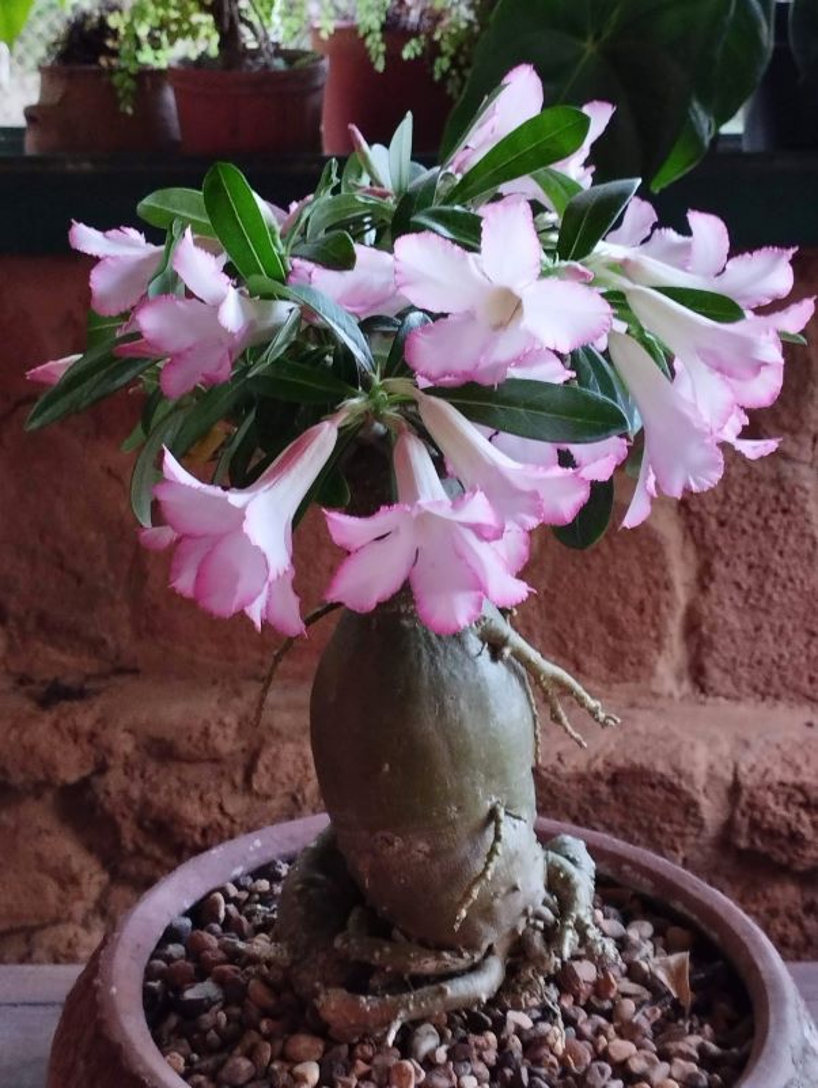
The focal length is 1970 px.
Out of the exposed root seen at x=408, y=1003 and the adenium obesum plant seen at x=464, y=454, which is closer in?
The adenium obesum plant.
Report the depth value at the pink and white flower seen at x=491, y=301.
22.9 inches.
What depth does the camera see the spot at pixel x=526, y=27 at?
30.9 inches.
